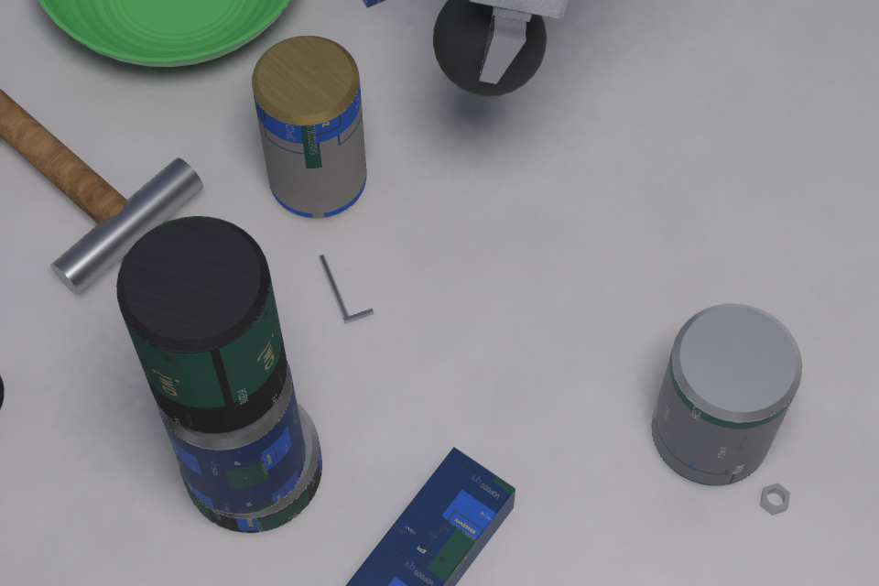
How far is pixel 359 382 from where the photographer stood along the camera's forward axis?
1.050 metres

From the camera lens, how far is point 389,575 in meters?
0.955

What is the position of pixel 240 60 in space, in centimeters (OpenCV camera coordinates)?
(-14.0, -16.3, 116.3)

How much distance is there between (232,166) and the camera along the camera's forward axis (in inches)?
44.22

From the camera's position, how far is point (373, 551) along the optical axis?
0.962 metres

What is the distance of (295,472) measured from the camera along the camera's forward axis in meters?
0.964

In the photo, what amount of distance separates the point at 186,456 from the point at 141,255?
0.150 m

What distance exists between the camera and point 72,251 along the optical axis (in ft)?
3.492

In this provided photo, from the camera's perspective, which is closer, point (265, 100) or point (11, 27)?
point (265, 100)

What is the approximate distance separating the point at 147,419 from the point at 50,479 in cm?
6.9

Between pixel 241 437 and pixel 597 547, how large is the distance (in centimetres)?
24.8

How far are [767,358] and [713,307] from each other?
4.4 centimetres

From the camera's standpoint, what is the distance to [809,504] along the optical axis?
3.321ft

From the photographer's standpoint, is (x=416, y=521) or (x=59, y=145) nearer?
(x=416, y=521)

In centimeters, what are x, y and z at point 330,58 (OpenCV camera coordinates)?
(-6.7, -14.4, 101.6)

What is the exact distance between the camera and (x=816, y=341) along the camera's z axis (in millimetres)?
1063

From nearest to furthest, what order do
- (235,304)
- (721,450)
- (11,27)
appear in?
(235,304) → (721,450) → (11,27)
